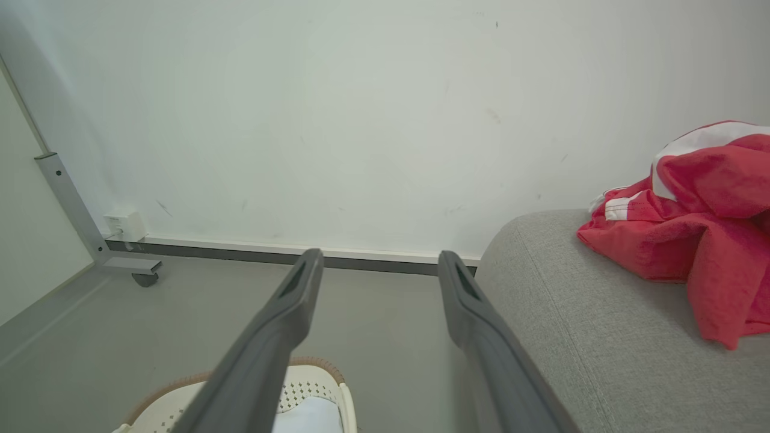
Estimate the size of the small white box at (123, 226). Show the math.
Real size ~ 9.8 cm
Edge pixels: (110, 232), (141, 219)
Size in pixels = sqrt((141 - 110)**2 + (232 - 219)**2) = 34 px
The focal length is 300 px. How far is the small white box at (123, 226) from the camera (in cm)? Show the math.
Distance from the camera = focal length * real size / size in pixels = 300 * 9.8 / 34 = 86.5 cm
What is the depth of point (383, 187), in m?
0.72
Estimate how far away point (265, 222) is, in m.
0.83
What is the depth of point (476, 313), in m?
0.08
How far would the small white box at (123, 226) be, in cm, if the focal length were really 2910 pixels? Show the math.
Distance from the camera = focal length * real size / size in pixels = 2910 * 9.8 / 34 = 838.8 cm
